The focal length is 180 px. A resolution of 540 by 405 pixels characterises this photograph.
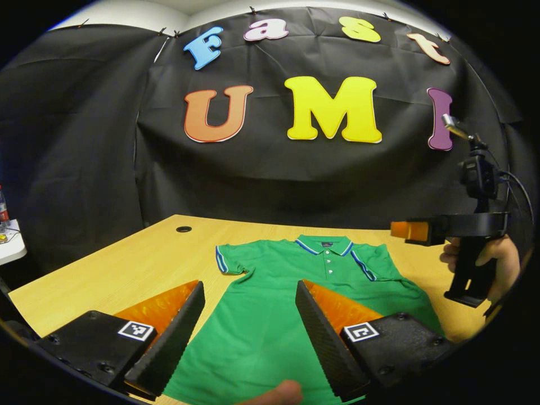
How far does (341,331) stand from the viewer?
0.210 ft

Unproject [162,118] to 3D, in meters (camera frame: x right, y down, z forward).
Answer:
(-0.488, -0.445, 0.643)

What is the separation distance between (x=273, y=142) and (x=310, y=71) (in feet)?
1.215

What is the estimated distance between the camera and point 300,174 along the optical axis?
0.579 m

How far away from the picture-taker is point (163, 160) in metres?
0.685

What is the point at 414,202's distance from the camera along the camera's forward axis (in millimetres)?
524

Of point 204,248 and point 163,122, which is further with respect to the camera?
point 163,122

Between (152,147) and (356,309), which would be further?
(152,147)

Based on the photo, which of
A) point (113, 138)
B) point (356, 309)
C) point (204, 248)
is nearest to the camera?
point (356, 309)

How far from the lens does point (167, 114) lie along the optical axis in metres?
0.637

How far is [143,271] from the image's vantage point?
0.984 feet

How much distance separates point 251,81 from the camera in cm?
55.5

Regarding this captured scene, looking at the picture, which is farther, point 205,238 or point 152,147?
point 152,147

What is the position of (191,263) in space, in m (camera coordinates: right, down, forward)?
(-0.177, 0.158, 0.361)

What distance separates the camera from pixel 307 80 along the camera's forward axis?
510 millimetres

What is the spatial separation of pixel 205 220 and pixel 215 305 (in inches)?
18.05

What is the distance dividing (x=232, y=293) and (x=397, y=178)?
0.639 metres

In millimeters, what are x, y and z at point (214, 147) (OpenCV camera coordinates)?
(-203, -235, 617)

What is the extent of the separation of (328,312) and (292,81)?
2.395 feet

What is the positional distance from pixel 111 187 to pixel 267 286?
32.23 inches

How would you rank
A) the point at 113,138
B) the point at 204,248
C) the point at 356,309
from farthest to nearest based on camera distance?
the point at 113,138 > the point at 204,248 > the point at 356,309

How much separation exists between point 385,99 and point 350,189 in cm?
42.6

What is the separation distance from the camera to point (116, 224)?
24.45 inches
